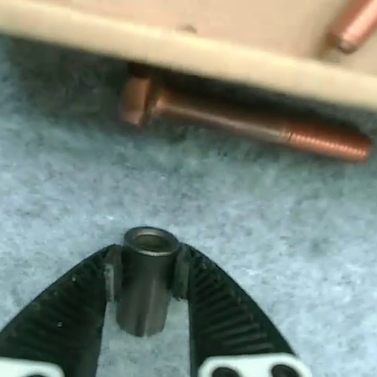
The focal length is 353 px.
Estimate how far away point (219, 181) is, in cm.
11.3
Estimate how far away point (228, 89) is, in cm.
10.0
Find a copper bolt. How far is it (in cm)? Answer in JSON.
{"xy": [241, 124], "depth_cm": 9.7}
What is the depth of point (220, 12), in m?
0.09
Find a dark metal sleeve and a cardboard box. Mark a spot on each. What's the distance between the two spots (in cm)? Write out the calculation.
Dark metal sleeve: at (145, 277), depth ≈ 11.0 cm
Cardboard box: at (154, 48), depth ≈ 5.0 cm
Gap in the image plane ≈ 4.7 cm
Depth gap = 11.0 − 5.0 = 6.0 cm
Distance = √(gap in the image plane² + depth gap²) = √(4.7² + 6.0²) = 7.6 cm
